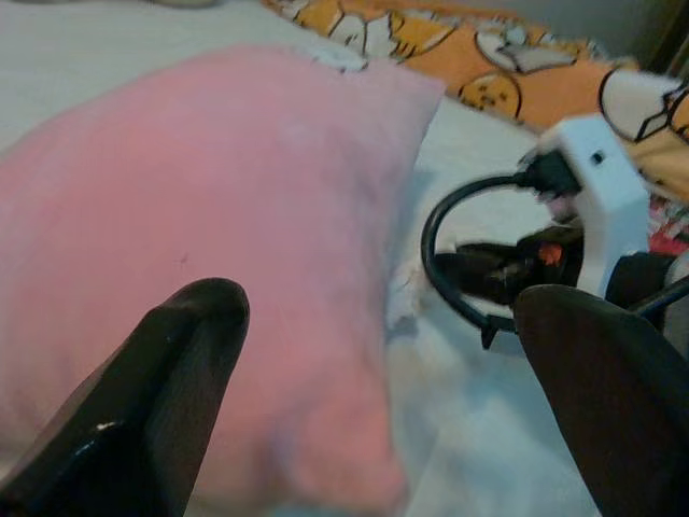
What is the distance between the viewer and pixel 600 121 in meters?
0.195

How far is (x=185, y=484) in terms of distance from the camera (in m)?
0.075

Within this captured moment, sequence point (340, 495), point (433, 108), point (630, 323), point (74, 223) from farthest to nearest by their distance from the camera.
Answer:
point (433, 108) → point (74, 223) → point (340, 495) → point (630, 323)

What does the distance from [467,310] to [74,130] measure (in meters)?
0.215

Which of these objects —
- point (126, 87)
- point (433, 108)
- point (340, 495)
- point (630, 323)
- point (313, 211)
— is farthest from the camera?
point (433, 108)

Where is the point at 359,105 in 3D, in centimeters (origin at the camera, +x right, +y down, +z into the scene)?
(0.9, -10.6, 29.3)

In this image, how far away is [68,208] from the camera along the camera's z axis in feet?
0.590

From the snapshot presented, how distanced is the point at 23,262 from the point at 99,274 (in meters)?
0.032

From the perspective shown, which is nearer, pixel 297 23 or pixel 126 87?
pixel 126 87

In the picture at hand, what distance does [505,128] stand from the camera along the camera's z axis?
24.86 inches

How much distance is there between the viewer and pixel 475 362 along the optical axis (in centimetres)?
30.2

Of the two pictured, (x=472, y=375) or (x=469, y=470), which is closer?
(x=469, y=470)

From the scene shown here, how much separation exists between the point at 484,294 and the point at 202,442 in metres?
0.180

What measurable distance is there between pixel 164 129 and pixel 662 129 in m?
0.567

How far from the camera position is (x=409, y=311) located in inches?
12.45

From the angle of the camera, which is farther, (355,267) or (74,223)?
(355,267)

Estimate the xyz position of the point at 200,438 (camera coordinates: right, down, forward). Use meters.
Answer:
(-0.026, 0.032, 0.080)

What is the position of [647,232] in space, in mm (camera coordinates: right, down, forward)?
(138, -14, 198)

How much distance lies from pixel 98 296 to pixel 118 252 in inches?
0.73

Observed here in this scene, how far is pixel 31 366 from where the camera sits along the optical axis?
0.160 metres

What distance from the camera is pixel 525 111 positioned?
2.058 feet

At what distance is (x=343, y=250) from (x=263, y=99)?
0.340 feet

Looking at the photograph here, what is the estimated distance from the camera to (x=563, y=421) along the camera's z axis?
0.084 meters
